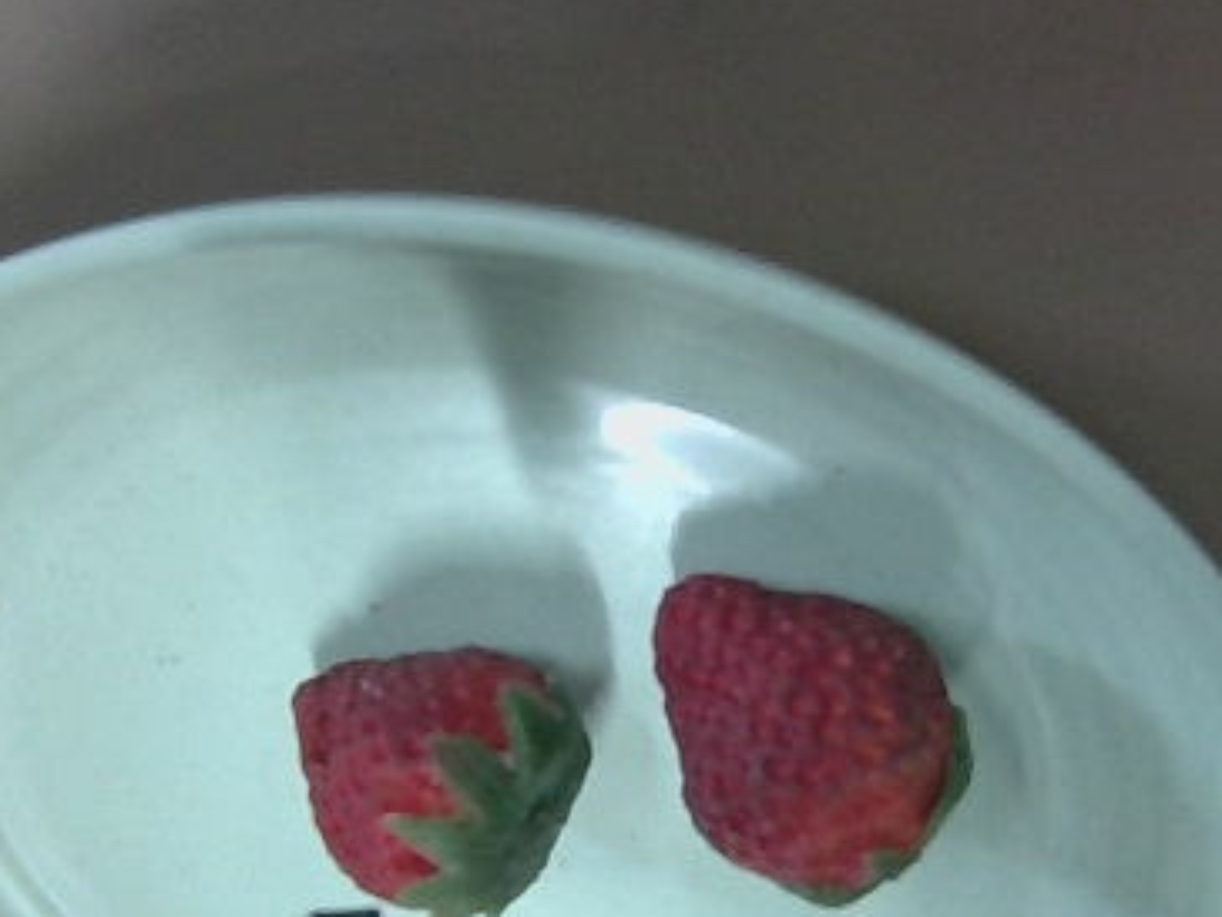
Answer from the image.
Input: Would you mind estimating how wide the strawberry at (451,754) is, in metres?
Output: The width across the strawberry at (451,754) works out to 0.032 m.
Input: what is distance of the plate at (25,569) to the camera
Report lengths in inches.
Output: The camera sees the plate at (25,569) at a depth of 7.1 in.
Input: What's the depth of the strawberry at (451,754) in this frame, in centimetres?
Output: The range from the camera to the strawberry at (451,754) is 16.9 cm.
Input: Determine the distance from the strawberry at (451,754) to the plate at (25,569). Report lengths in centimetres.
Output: distance from the strawberry at (451,754) to the plate at (25,569) is roughly 5.6 cm
